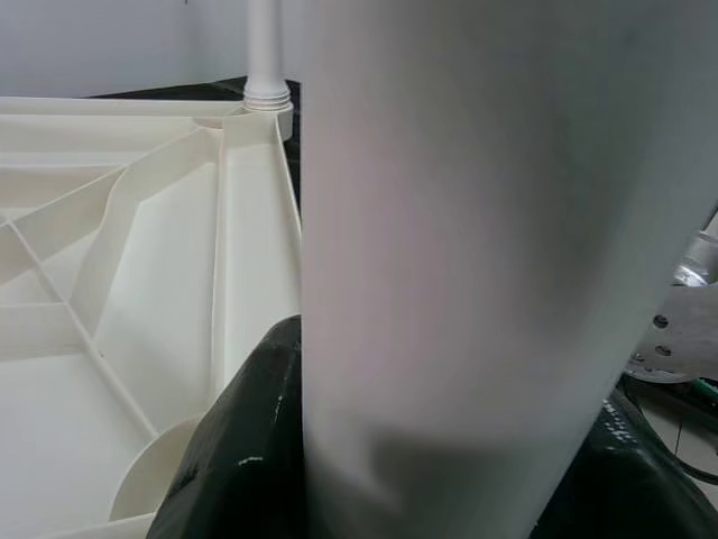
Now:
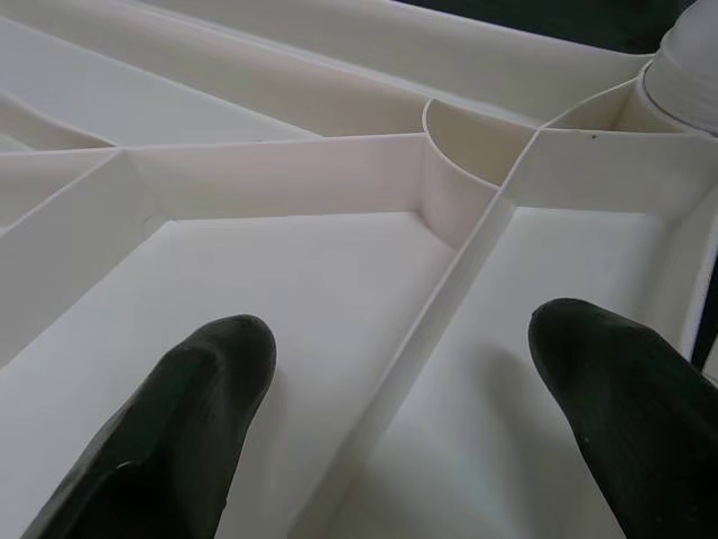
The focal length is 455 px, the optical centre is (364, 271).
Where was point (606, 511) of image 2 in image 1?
on the gripper
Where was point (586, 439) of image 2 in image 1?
on the gripper
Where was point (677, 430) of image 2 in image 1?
on the gripper
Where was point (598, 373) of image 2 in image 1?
on the gripper
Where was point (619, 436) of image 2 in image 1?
on the gripper
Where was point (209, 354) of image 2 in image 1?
on the gripper
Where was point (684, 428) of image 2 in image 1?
on the gripper
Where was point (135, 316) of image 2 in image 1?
out of view
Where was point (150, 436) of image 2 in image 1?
on the gripper
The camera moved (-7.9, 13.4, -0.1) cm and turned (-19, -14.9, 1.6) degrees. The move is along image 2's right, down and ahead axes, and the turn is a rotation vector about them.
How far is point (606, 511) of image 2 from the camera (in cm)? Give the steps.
In image 1: it moves with the camera, so can't triangulate
Depth by eye ≈ 8.4 cm
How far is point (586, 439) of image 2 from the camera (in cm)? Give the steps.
In image 1: it moves with the camera, so can't triangulate
Depth by eye ≈ 8.1 cm
